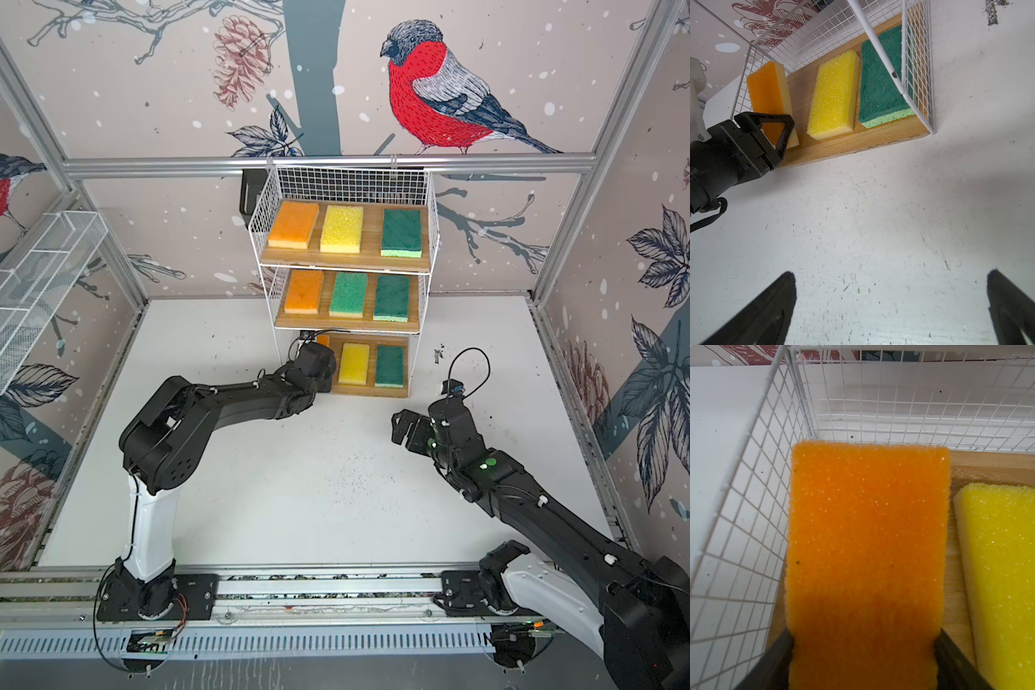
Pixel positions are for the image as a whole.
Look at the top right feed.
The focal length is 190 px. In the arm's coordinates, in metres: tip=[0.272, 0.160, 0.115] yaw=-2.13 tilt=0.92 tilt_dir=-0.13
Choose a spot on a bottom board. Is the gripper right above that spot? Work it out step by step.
Bottom board: pixel (854, 140)
Spot straight below the gripper: (942, 262)
Offset right in the image ≈ -0.099 m
Offset up in the image ≈ 0.135 m
Image right, in the arm's axes = (cos(yaw), sin(yaw)) = (cos(-2.13), sin(-2.13)) = (-0.531, -0.848)
Image up, in the arm's axes = (-sin(yaw), cos(yaw)) = (0.848, -0.531)
Move = offset right × image right + offset up × image up = -0.099 × (-0.531, -0.848) + 0.135 × (0.848, -0.531) = (0.167, 0.012) m
Target = tip + move = (0.272, 0.160) + (0.167, 0.012) = (0.439, 0.172) m
Length of the move = √(0.167² + 0.012²) = 0.167 m
Lined up (within 0.02 m)? 0.167 ≥ 0.02, so no
